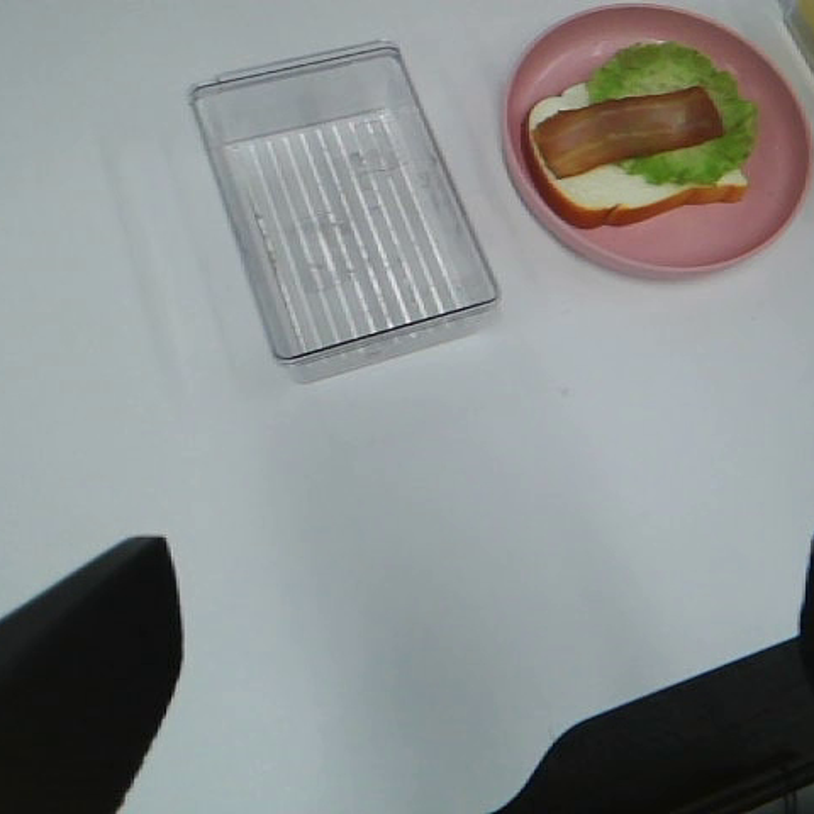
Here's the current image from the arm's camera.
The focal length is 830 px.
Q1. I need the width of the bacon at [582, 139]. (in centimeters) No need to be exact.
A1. 4

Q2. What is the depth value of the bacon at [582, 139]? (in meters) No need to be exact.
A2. 0.54

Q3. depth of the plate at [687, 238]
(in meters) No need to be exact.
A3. 0.56

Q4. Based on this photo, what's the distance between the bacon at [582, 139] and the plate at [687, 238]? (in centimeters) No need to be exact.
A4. 10

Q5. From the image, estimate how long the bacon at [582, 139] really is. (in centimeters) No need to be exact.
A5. 12

